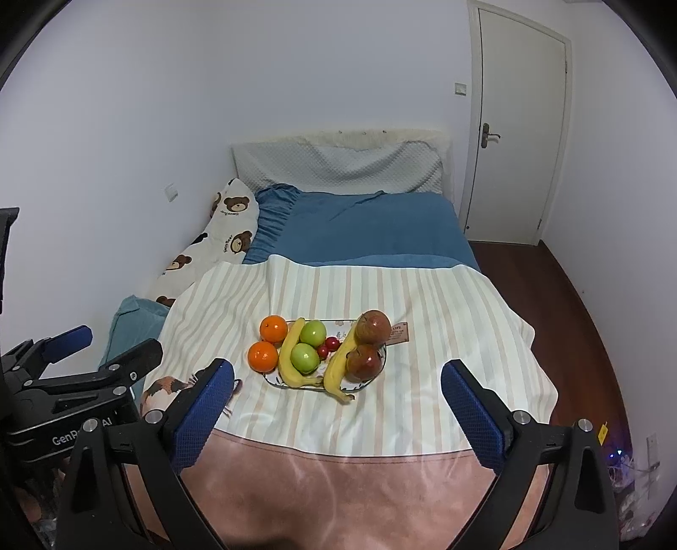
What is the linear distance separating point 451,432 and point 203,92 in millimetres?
2058

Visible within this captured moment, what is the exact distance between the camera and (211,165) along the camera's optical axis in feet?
4.828

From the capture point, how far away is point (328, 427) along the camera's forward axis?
42.7 centimetres

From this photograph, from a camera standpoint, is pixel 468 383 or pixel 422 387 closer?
pixel 468 383

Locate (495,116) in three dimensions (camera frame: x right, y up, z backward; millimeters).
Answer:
(1189, 1296, -1358)

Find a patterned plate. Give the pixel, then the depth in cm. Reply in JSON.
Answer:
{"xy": [271, 378], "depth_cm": 51.4}

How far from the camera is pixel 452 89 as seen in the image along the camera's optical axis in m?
1.278

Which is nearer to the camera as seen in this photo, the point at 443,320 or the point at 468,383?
the point at 468,383

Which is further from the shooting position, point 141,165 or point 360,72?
point 360,72

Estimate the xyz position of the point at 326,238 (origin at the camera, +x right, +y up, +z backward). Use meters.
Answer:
(-0.057, 0.265, -1.354)

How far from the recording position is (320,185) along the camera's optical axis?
1769 mm

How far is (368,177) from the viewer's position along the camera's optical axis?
169.2 cm

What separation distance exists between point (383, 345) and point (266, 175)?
5.598 ft

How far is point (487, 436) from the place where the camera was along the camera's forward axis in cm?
6.8

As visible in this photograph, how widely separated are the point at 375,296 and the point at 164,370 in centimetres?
56.5

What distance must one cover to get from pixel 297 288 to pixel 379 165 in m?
1.342

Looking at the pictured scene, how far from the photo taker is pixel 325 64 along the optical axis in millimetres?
1251

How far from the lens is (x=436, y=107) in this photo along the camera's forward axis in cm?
138.8
